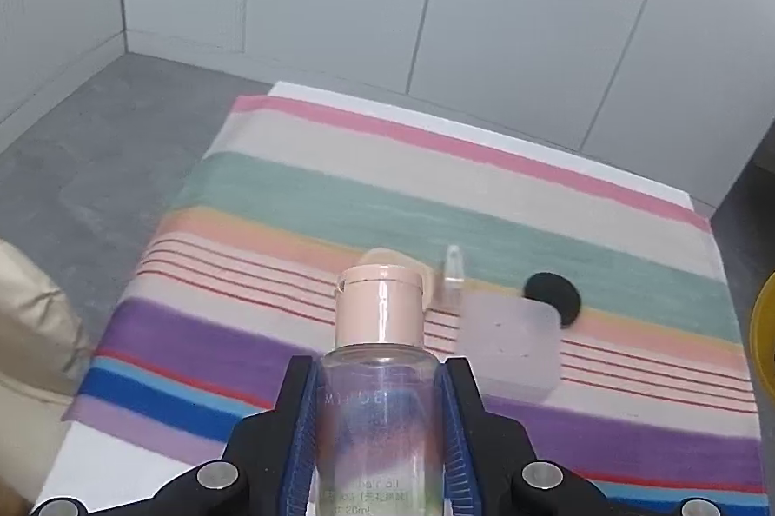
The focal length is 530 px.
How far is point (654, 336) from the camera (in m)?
0.441
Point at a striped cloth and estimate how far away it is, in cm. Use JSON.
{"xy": [297, 188], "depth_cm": 50.0}
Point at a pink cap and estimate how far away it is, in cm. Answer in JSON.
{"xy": [379, 297], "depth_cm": 11.5}
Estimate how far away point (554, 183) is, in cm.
56.7
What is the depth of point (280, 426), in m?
0.090
